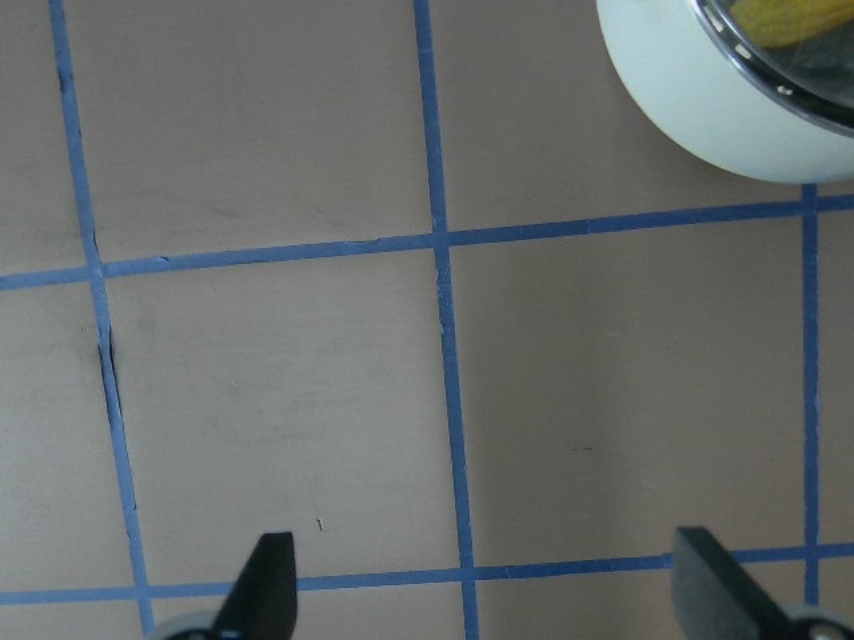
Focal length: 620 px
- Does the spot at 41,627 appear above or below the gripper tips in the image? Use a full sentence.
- In the image, the spot at 41,627 is below the gripper tips.
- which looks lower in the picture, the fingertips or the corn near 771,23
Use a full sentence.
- In the picture, the fingertips appear lower than the corn near 771,23.
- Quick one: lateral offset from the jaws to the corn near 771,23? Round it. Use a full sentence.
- With respect to the gripper tips, the lateral displacement of the corn near 771,23 is 0.17 metres right.
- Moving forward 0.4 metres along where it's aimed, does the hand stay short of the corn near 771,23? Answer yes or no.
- no
